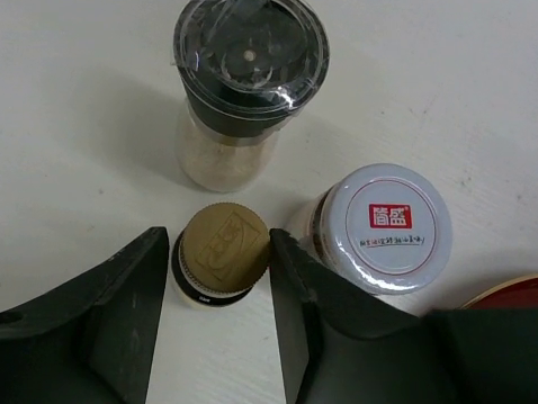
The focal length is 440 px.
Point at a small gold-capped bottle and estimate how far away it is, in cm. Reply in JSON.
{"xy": [222, 252], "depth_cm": 13.7}
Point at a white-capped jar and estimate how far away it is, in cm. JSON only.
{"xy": [391, 227], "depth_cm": 20.1}
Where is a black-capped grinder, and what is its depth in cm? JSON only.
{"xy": [250, 48], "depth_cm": 17.0}
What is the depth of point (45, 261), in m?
0.269
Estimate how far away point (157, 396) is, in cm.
25.9
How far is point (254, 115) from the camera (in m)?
0.168
